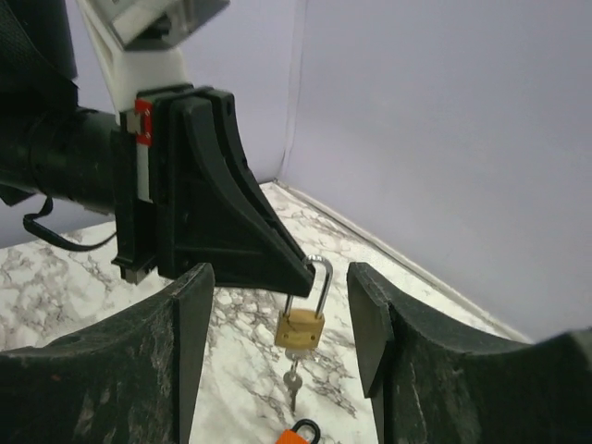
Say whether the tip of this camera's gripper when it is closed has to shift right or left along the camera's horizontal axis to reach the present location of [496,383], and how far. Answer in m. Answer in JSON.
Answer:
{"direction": "right", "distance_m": 0.033}

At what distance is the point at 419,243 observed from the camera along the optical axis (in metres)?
0.739

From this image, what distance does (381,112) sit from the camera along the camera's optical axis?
28.45 inches

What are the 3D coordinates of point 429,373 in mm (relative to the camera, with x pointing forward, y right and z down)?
(63, 23, 26)

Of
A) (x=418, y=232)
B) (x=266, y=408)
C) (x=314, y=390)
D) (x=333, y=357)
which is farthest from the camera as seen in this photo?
(x=418, y=232)

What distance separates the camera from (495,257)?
63.4cm

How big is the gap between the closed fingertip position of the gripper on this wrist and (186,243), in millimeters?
72

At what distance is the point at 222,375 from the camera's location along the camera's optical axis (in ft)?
1.523

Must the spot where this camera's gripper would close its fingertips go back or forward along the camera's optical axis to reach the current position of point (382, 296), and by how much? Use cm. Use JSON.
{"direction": "back", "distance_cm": 4.5}

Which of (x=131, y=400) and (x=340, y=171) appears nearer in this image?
(x=131, y=400)

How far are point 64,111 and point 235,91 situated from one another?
2.062 feet

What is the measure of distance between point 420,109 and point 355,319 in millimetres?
619

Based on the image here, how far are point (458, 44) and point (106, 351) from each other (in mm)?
678

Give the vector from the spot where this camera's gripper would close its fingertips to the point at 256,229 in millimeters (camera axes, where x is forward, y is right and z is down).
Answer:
(45, -15, -15)

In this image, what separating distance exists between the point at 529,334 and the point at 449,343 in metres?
0.692

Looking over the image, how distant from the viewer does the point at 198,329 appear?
0.120 metres

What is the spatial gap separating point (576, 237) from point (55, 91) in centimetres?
65.4

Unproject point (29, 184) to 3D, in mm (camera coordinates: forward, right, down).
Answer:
(197, -147, -21)

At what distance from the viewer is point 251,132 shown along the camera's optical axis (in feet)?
2.845

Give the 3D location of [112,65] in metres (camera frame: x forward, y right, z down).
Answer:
(0.152, -0.078, -0.067)

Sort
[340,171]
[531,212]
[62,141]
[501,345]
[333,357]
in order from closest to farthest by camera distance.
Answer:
[501,345]
[62,141]
[333,357]
[531,212]
[340,171]

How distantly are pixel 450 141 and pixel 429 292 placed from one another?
280 mm

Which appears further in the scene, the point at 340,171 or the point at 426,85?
the point at 340,171

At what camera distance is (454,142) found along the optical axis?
0.634m

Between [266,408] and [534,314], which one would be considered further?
[534,314]

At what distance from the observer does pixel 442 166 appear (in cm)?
66.1

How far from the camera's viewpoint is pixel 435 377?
61 millimetres
